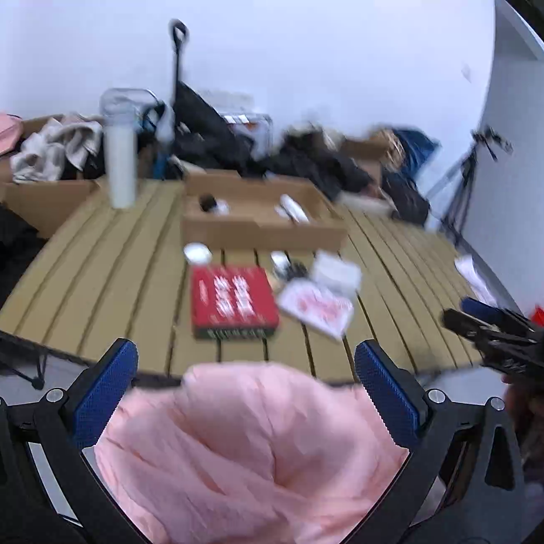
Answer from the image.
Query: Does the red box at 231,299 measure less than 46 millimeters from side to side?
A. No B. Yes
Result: A
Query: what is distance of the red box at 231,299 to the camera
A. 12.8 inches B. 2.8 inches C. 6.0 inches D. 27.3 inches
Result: A
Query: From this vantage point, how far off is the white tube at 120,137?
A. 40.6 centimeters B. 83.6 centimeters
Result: A
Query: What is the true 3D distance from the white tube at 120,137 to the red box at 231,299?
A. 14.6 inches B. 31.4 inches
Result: A
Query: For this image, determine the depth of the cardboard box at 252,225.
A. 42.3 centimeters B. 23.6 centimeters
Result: A
